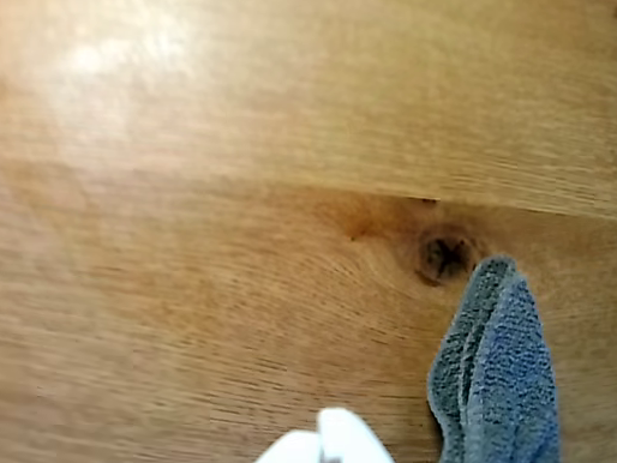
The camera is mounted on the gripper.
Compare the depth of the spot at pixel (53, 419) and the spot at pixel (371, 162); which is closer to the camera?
spot at pixel (53, 419)
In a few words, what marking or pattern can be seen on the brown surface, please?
Wood grain with a dark knot
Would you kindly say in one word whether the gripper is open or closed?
Closed
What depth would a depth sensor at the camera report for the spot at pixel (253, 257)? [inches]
5.3
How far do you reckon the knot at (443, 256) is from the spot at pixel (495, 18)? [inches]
3.3
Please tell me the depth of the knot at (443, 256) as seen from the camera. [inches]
5.5
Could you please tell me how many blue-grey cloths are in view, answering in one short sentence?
There is one blue-grey cloth in view.
